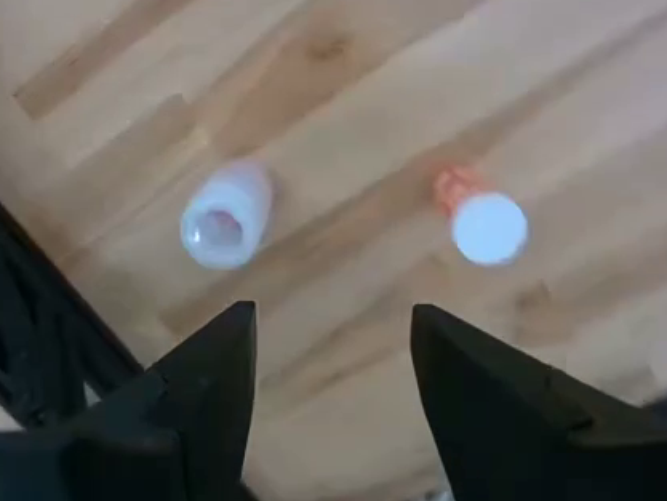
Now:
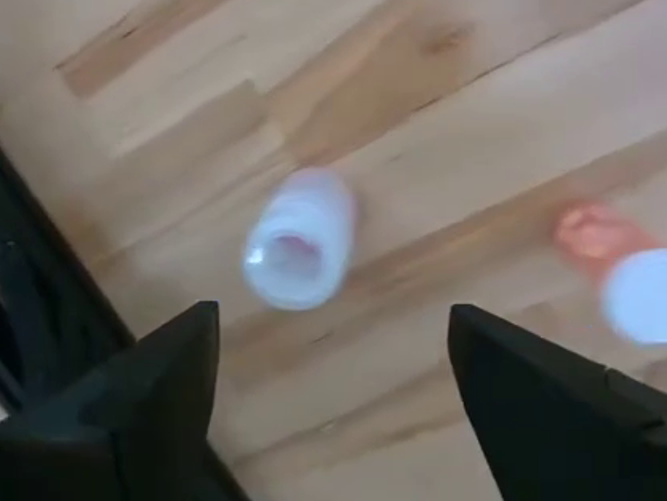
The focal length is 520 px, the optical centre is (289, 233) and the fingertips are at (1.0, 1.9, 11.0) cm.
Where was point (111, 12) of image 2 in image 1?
[55, 45]
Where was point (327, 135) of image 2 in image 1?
[245, 133]
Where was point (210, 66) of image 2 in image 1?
[143, 84]
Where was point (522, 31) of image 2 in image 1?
[399, 30]
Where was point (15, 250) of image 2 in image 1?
out of view
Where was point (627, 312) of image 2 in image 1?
[468, 243]
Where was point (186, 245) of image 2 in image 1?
[138, 237]
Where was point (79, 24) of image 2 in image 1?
[28, 59]
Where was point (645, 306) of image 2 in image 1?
[479, 235]
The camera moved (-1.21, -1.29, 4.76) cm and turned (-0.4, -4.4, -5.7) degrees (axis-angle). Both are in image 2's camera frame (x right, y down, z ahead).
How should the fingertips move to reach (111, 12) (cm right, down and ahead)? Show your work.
In image 1: (55, 45)
Lens distortion: small
With the camera's turn undone = (55, 45) rotated by (0.4, 4.4, 5.7) degrees = (120, 27)
Disparity in y = 27 - 12 = 15 px
Pixels from centre = 27 - 233 = -206 px
Depth = (focal length * move down - pixels from centre * move ahead) / disparity = (520 * (-1.29) - (-206) * 4.76) / 15 = (-670.8 - (-980.56)) / 15 = 309.76 / 15 = 20.7 cm
Right of the camera ≈ -7.2 cm
Down from the camera ≈ -8.9 cm
Offset = (right, down, depth) - fingertips = (-7.2, -8.9, 20.7) - (1.0, 1.9, 11.0) = (-8.2, -10.8, 9.7) cm
Between the fingers? no
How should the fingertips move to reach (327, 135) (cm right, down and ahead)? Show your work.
In image 1: (245, 133)
Lens distortion: small
With the camera's turn undone = (245, 133) rotated by (0.4, 4.4, 5.7) degrees = (295, 128)
Disparity in x = 295 - 327 = -32 px
Pixels from centre = 295 - 289 = 6 px
Depth = (focal length * move right - pixels from centre * move ahead) / disparity = (520 * (-1.21) - 6 * 4.76) / (-32) = (-629.2 - 28.56) / (-32) = -657.76 / (-32) = 20.6 cm
Right of the camera = (x - centre x) * depth / focal length = (327 - 289) * 20.6 / 520 = 1.5 cm
Down from the camera = (y - centre y) * depth / focal length = (135 - 233) * 20.6 / 520 = -3.9 cm
Offset = (right, down, depth) - fingertips = (1.5, -3.9, 20.6) - (1.0, 1.9, 11.0) = (0.5, -5.8, 9.6) cm
Between the fingers? no
